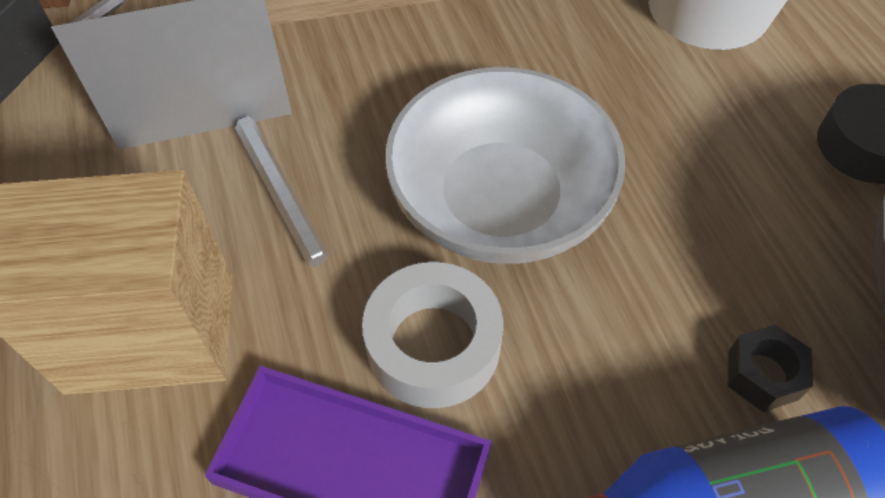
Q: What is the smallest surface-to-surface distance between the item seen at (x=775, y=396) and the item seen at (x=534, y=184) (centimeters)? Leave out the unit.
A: 6.5
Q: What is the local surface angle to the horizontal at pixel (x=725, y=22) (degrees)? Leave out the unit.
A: 81
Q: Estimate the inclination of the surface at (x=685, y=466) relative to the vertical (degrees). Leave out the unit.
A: 56
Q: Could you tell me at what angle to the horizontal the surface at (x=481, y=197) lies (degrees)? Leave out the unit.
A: 0
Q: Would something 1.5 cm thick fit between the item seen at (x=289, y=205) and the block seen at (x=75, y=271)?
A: Yes.
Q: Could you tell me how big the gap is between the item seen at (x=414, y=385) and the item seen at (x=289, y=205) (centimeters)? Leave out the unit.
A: 3.2
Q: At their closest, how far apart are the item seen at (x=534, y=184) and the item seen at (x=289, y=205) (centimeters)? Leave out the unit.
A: 3.5
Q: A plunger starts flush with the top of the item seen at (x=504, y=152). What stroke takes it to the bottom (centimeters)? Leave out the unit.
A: 2.3
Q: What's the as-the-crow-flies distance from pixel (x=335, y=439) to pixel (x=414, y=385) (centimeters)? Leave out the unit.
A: 3.6
